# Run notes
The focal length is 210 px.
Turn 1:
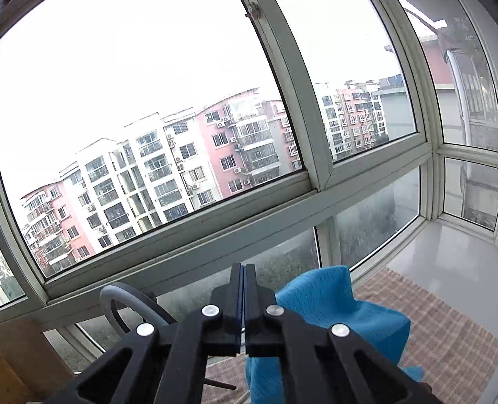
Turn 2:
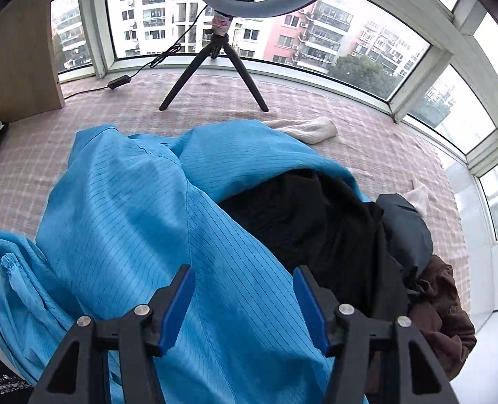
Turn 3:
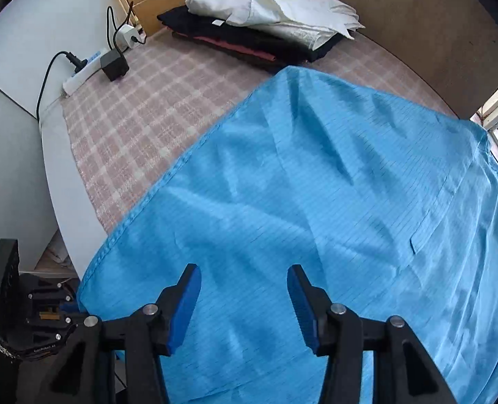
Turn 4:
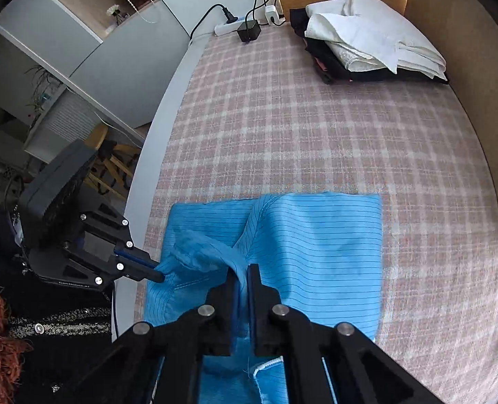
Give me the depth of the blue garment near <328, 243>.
0.17 meters
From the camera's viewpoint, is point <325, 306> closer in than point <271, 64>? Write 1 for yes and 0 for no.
1
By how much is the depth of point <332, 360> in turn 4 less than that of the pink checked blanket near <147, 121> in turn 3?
0.19 meters
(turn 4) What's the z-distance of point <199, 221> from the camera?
0.24 meters
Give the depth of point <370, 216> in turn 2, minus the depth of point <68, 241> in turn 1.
-0.17 meters
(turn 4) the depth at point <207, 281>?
0.18 meters
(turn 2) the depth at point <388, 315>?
0.18 meters
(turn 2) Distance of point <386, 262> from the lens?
0.20 meters
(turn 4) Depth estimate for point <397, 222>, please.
0.19 meters
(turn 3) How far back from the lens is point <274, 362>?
0.15 meters
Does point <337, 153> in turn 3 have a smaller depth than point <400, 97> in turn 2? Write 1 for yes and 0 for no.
1
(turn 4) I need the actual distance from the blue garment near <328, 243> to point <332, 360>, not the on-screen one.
0.12 meters
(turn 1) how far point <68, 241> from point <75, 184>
0.15 meters
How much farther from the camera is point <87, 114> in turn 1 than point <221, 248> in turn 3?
0.16 meters
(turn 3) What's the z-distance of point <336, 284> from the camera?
0.17 meters
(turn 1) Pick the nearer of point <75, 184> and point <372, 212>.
point <75, 184>
